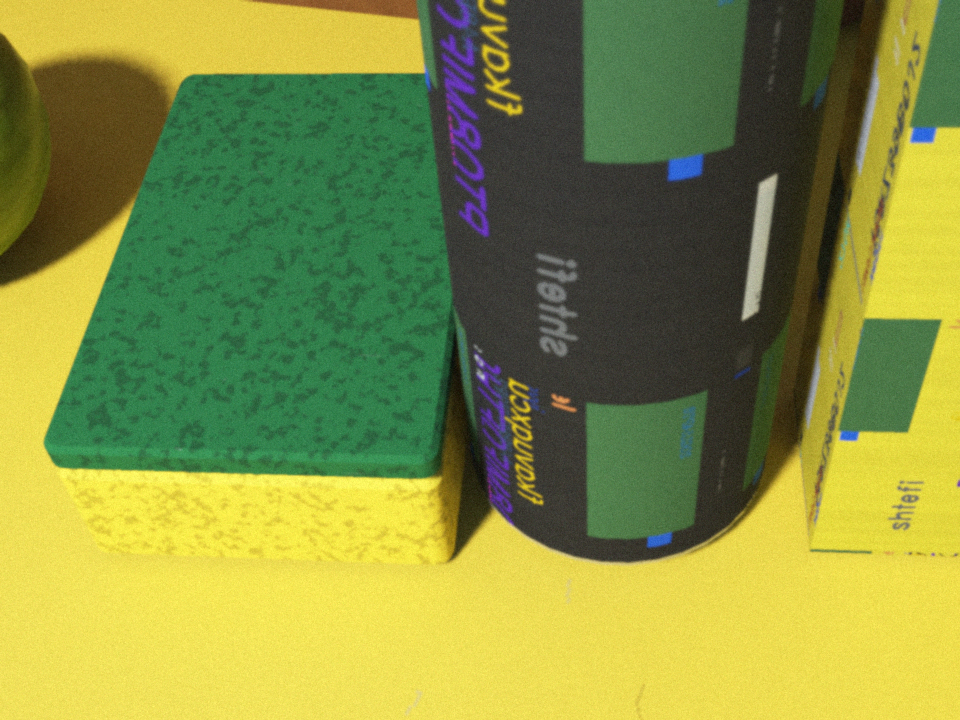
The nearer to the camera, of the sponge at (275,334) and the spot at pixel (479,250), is the spot at pixel (479,250).
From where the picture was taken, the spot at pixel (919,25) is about 0.144 meters away.
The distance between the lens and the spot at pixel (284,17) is 0.334 meters.
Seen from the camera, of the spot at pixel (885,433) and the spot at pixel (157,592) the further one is the spot at pixel (157,592).
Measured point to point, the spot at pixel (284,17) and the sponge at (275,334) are 0.147 meters apart.
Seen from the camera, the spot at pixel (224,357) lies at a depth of 0.213 meters.
